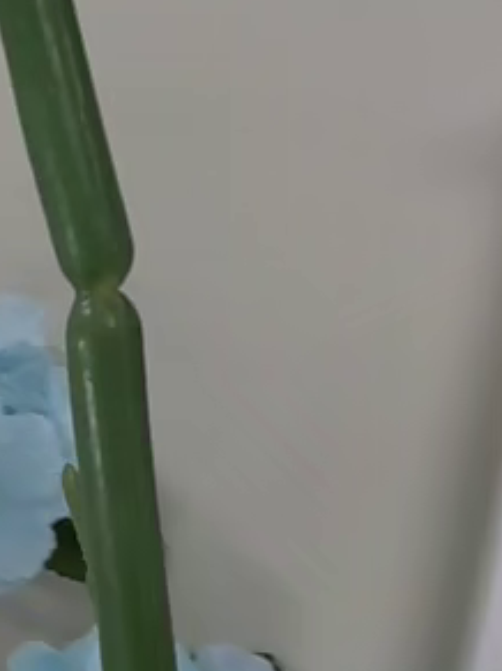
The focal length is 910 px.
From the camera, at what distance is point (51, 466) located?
35.3 centimetres

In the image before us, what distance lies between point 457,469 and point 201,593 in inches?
4.54

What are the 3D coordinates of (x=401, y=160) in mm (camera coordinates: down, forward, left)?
(-72, 390, -61)

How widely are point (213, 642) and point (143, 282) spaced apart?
161 mm

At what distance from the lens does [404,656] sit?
1.131 ft

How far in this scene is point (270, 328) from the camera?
1.283 ft

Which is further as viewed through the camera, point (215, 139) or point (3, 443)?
point (215, 139)

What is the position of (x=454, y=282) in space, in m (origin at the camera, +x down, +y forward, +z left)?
(-0.020, 0.372, -0.080)

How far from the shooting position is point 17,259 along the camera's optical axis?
17.32 inches

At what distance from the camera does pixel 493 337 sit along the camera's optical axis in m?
0.36

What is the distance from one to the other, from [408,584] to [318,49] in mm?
232

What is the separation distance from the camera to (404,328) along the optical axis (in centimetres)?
37.4

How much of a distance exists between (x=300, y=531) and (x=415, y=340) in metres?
0.09

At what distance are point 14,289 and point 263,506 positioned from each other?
0.540 ft

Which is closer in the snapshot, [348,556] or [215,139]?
[348,556]

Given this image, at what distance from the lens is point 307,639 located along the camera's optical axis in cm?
35.7

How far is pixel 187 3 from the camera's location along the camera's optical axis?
441 mm

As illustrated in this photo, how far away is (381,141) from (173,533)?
18.7 cm

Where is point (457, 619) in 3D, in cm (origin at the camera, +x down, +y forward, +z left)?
(10.6, 34.2, -7.6)

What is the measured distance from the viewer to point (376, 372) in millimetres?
373
